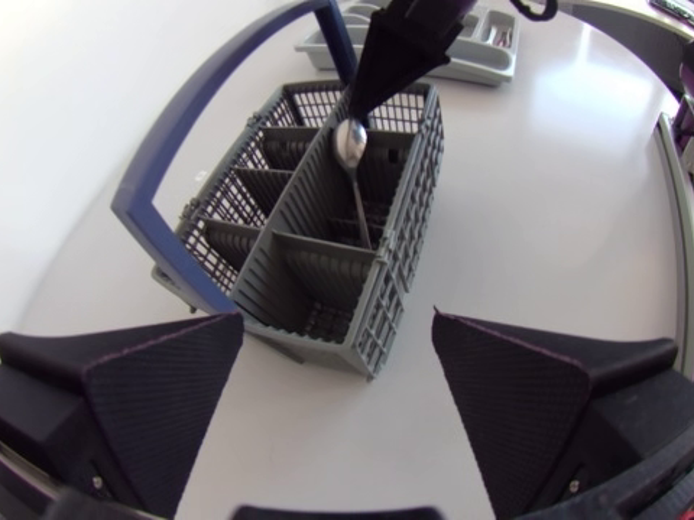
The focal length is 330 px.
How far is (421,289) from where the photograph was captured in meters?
0.278

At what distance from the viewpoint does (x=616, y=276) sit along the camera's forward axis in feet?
0.762

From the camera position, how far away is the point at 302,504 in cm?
20.7

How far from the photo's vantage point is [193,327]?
0.261 ft

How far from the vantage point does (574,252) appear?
25.6 cm

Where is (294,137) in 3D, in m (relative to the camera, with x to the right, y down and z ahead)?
(-0.044, -0.102, 0.259)

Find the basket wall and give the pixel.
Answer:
[321, 289]

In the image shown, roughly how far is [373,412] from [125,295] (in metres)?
0.337

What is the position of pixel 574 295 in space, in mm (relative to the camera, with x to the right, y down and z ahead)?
(201, 35, 238)

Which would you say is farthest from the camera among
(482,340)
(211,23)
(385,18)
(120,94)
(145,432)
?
(211,23)

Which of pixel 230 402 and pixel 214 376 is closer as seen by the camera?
pixel 214 376

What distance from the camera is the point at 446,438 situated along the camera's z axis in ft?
0.702

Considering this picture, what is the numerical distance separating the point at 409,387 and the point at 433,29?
243mm

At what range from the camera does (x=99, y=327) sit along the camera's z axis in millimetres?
338

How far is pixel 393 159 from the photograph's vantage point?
0.826 feet

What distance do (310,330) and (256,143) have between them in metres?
0.165

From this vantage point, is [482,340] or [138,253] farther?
[138,253]

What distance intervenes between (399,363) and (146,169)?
0.222 meters
